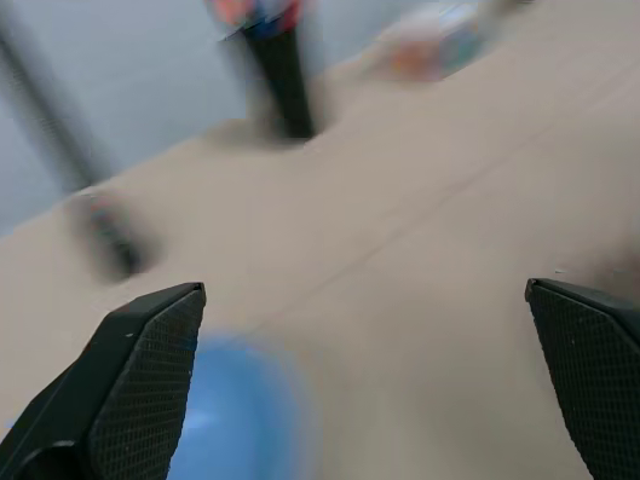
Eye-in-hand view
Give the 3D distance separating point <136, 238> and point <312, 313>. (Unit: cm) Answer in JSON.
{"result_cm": 19.4}
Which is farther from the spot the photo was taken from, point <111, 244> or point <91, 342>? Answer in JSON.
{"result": "point <111, 244>"}
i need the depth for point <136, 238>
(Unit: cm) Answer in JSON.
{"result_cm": 42.1}
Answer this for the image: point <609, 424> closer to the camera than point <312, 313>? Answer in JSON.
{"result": true}
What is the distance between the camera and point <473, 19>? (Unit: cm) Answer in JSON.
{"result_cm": 56.7}
